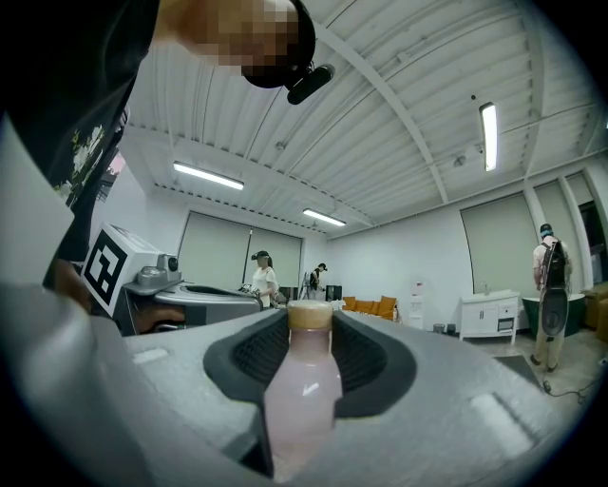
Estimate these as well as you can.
3D dist the spot at pixel (190, 269) to the spot at pixel (368, 241) (cm) ... 556
camera depth of the spot at pixel (368, 241) (cm) ... 456
nearer of the spot at pixel (296, 252) and the spot at pixel (264, 147) ... spot at pixel (264, 147)
the spot at pixel (224, 147) camera distance (cm) ... 203
the spot at pixel (251, 208) observed depth (cm) ... 420
the spot at pixel (190, 269) depth from viewpoint (cm) ... 344
